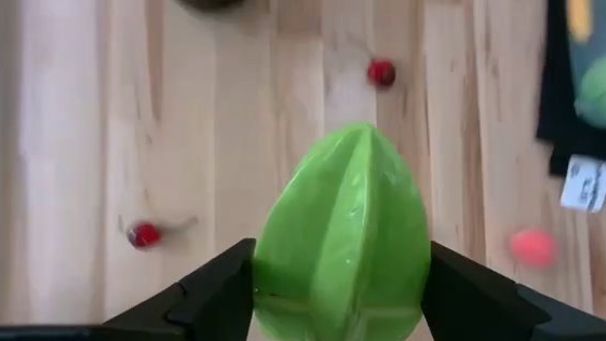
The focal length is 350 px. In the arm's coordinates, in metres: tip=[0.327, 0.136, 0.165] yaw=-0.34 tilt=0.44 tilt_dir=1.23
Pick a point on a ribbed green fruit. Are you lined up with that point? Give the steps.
Ribbed green fruit: pixel (342, 242)
Going straight down, the gripper lands at: (342, 257)
Offset right in the picture ~ -0.002 m
Offset up in the picture ~ 0.006 m
Picture right, in the arm's axes = (cos(yaw), sin(yaw)) = (cos(-0.34), sin(-0.34)) = (0.943, -0.333)
Picture up, in the arm's axes = (-sin(yaw), cos(yaw)) = (0.333, 0.943)
Move = offset right * picture right + offset up * picture up = -0.002 * (0.943, -0.333) + 0.006 * (0.333, 0.943) = (0.000, 0.006) m
New position = tip + move = (0.327, 0.136) + (0.000, 0.006) = (0.327, 0.142) m
Length of the move = sqrt(0.000**2 + 0.006**2) = 0.006 m
Lined up (within 0.02 m)? 0.006 < 0.02, so yes
